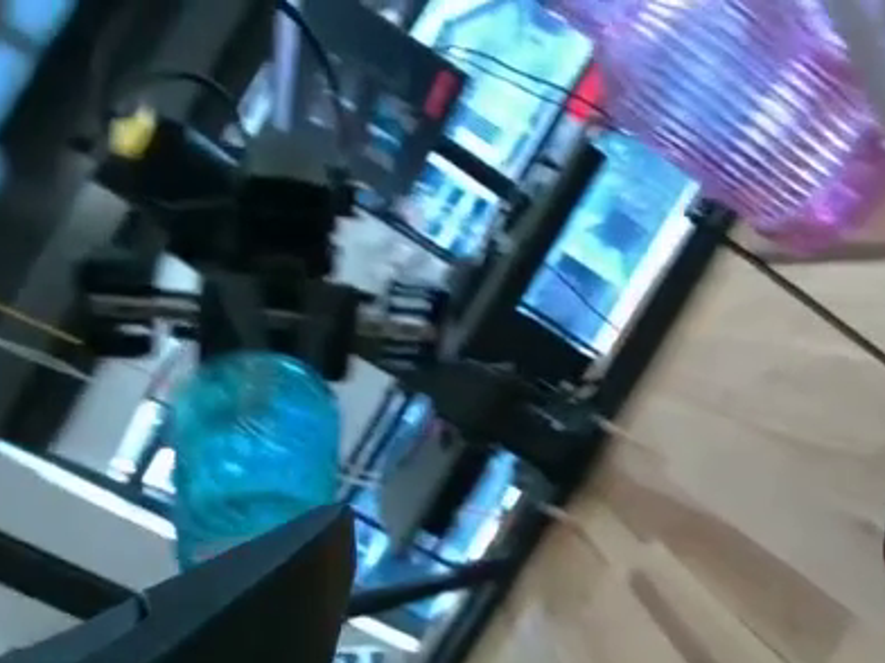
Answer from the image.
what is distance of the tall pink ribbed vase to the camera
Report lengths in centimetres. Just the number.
24.3
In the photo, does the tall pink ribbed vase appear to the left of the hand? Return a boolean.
false
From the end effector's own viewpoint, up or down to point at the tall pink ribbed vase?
up
